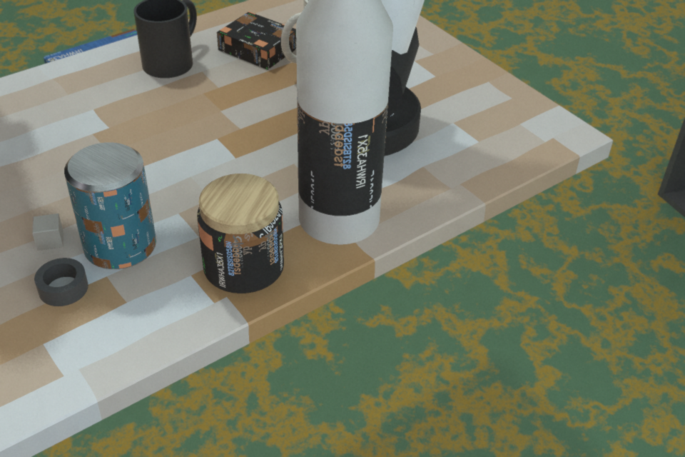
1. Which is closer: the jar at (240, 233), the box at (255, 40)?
jar
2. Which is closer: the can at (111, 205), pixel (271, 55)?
can at (111, 205)
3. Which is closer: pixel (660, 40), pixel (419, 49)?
pixel (419, 49)
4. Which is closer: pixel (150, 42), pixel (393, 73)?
pixel (393, 73)
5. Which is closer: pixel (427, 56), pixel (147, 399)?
pixel (427, 56)
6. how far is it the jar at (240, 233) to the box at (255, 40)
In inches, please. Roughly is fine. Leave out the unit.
17
